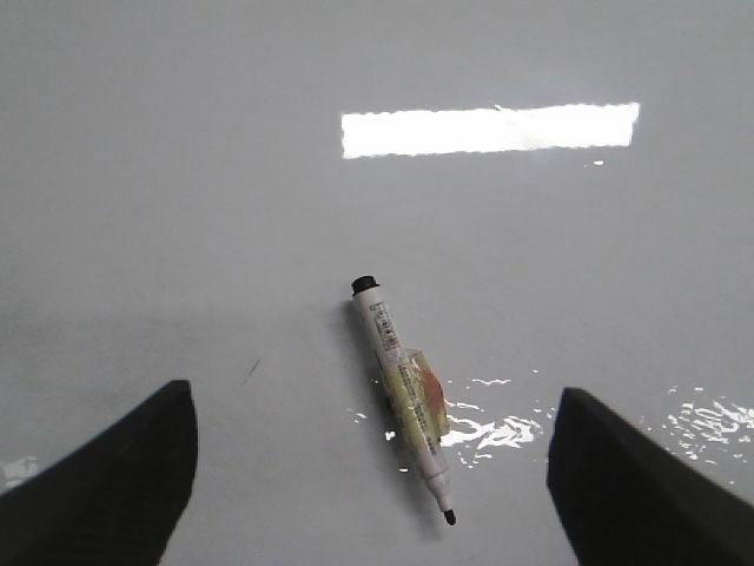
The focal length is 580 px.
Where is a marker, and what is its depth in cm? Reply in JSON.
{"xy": [412, 386], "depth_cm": 29.8}
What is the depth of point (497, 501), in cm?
31.4
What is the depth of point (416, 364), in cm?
30.8
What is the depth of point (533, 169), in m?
0.358
